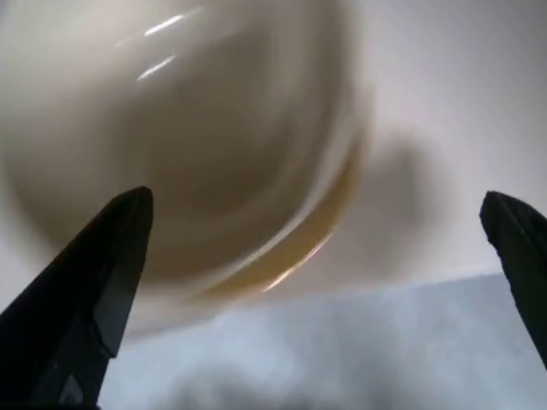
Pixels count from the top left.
deeper of the surface at (82, 191) and the surface at (328, 375): the surface at (328, 375)
less depth (the surface at (508, 35) vs the surface at (312, 112)): the surface at (508, 35)
estimated depth of the surface at (451, 143): 7 in
depth of the surface at (381, 87): 8 in
the surface at (199, 255) depth estimate: 9 in
